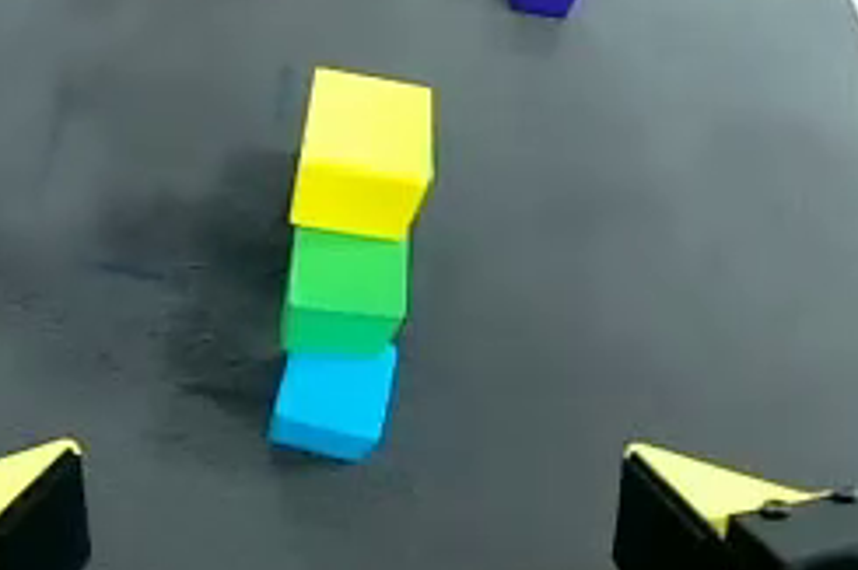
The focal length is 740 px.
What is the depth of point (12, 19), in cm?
29.3
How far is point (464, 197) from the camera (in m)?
0.282
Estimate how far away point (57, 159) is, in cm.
26.0
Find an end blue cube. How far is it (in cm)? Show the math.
Position in the image: (334, 400)
Edges: (282, 387), (385, 407)
Apparent size = √((385 − 282)² + (407 − 387)²) = 105 px
Actual size ≈ 3.0 cm
Depth = focal length × actual size / apparent size = 740 × 3.0 / 105 = 21.1 cm
